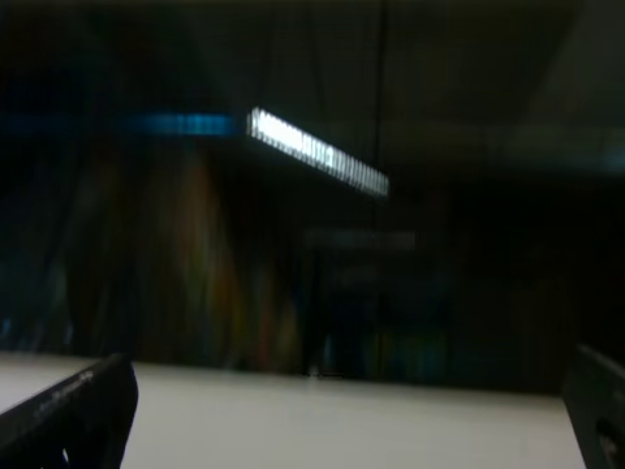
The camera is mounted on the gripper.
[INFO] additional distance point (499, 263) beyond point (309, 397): 1.71 m.
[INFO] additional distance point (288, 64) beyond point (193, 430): 1.55 m.
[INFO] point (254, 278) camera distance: 2.34 m.
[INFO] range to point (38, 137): 2.38 m.
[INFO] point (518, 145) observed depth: 2.31 m.
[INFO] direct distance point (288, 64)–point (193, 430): 1.95 m.
